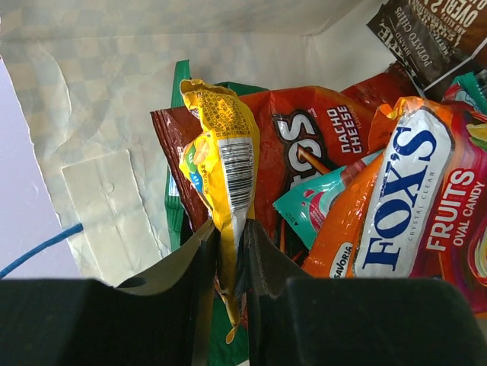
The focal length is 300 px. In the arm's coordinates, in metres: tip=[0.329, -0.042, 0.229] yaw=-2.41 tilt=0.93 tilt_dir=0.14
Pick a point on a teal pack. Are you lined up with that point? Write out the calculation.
Teal pack: pixel (305, 206)
Spot straight below the gripper: (315, 185)
Gap right in the picture ≈ -0.002 m
Gap up in the picture ≈ -0.013 m
Picture right, in the arm's axes = (cos(yaw), sin(yaw)) = (cos(-2.41), sin(-2.41)) = (-0.744, -0.668)
Picture up, in the arm's axes = (-sin(yaw), cos(yaw)) = (0.668, -0.744)
Move = gap right × picture right + gap up × picture up = -0.002 × (-0.744, -0.668) + (-0.013) × (0.668, -0.744) = (-0.007, 0.011) m
New position = tip + move = (0.329, -0.042) + (-0.007, 0.011) = (0.322, -0.031) m
Distance to move = √((-0.007)² + 0.011²) = 0.013 m
Lined up (within 0.02 m)? 0.013 < 0.02, so yes
